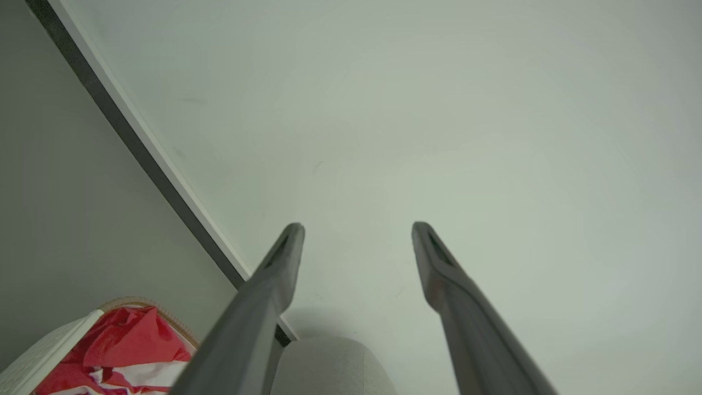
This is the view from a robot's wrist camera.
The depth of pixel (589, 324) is 80cm.
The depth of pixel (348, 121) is 53cm.
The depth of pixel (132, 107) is 52cm.
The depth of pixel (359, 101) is 51cm.
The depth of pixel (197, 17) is 45cm.
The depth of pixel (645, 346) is 86cm.
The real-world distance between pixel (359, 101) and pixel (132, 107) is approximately 46cm.
